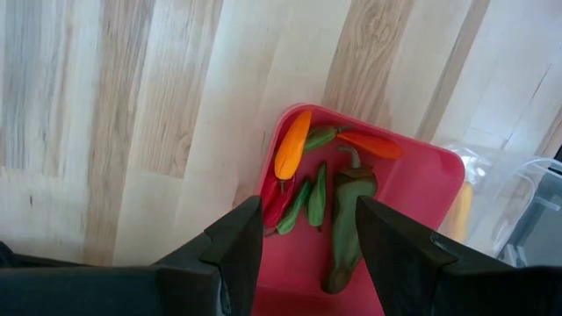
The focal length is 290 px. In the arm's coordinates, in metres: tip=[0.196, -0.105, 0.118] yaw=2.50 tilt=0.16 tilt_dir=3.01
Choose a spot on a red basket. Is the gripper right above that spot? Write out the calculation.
Red basket: pixel (421, 188)
Going straight down, the gripper lands at: (277, 149)
Offset right in the picture ≈ 0.104 m
Offset up in the picture ≈ -0.029 m
Picture right, in the arm's axes = (cos(yaw), sin(yaw)) = (cos(2.50), sin(2.50)) = (-0.801, 0.598)
Picture up, in the arm's axes = (-sin(yaw), cos(yaw)) = (-0.598, -0.801)
Move = offset right × picture right + offset up × picture up = 0.104 × (-0.801, 0.598) + (-0.029) × (-0.598, -0.801) = (-0.066, 0.085) m
Target = tip + move = (0.196, -0.105) + (-0.066, 0.085) = (0.130, -0.020) m
Length of the move = √((-0.066)² + 0.085²) = 0.108 m
Lined up (within 0.02 m)? 0.108 ≥ 0.02, so no
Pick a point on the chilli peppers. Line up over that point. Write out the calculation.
Chilli peppers: pixel (291, 146)
Going straight down, the gripper lands at: (277, 149)
Offset right in the picture ≈ 0.010 m
Offset up in the picture ≈ 0.002 m
Picture right, in the arm's axes = (cos(yaw), sin(yaw)) = (cos(2.50), sin(2.50)) = (-0.801, 0.598)
Picture up, in the arm's axes = (-sin(yaw), cos(yaw)) = (-0.598, -0.801)
Move = offset right × picture right + offset up × picture up = 0.010 × (-0.801, 0.598) + 0.002 × (-0.598, -0.801) = (-0.009, 0.004) m
Target = tip + move = (0.196, -0.105) + (-0.009, 0.004) = (0.187, -0.101) m
Length of the move = √((-0.009)² + 0.004²) = 0.010 m
Lined up to begin with (within 0.02 m)? 0.010 < 0.02, so yes
